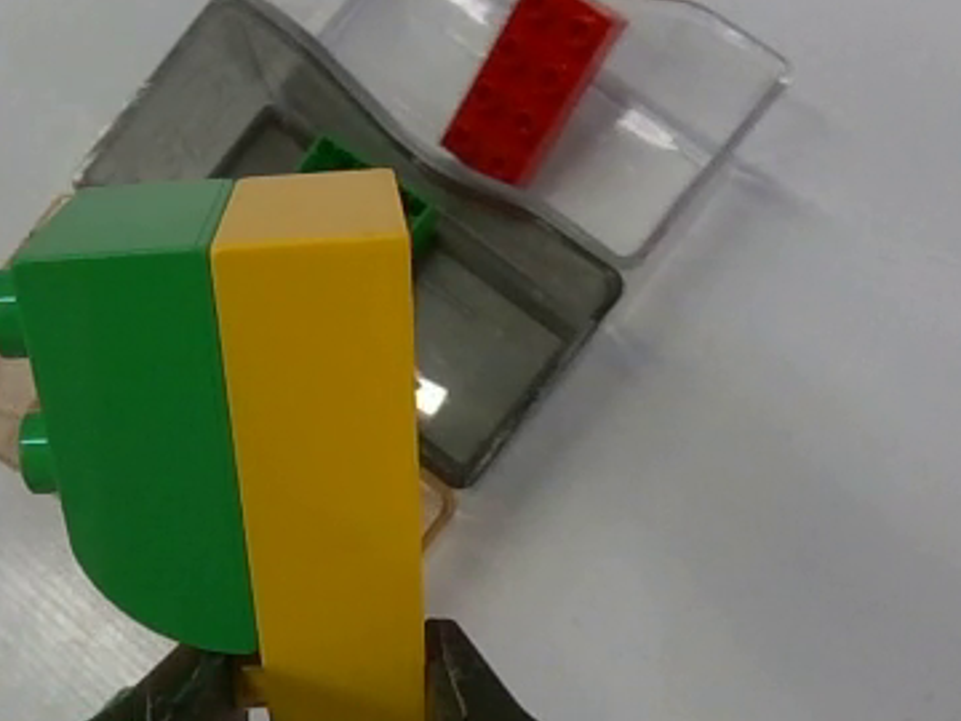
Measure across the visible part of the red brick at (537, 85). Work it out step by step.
True size ~ 3.4 cm
Endpoints: (487, 54), (575, 109)
Size in the image = sqrt((575 - 487)**2 + (109 - 54)**2) = 104 px
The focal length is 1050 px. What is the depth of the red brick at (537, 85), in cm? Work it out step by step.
Depth = focal length * true size / size in the image = 1050 * 3.4 / 104 = 34.3 cm
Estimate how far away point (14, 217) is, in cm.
40.3
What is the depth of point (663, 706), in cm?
36.0
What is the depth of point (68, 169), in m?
0.402
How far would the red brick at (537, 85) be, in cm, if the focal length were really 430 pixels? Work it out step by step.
Depth = focal length * true size / size in the image = 430 * 3.4 / 104 = 14.1 cm
